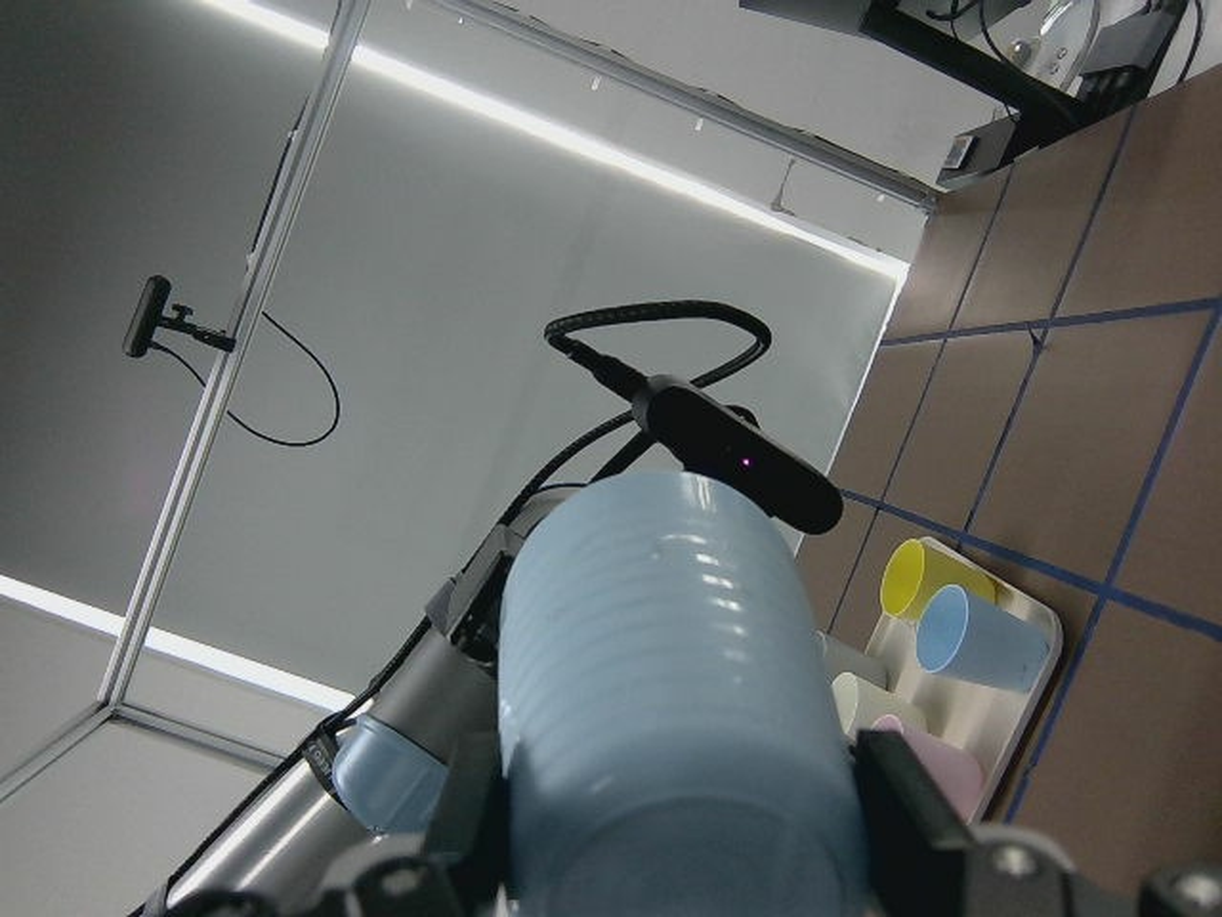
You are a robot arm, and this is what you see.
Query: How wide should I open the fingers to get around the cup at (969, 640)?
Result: About 6.6 centimetres, judging by the image.
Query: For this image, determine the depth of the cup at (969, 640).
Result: It's 70.2 centimetres away.
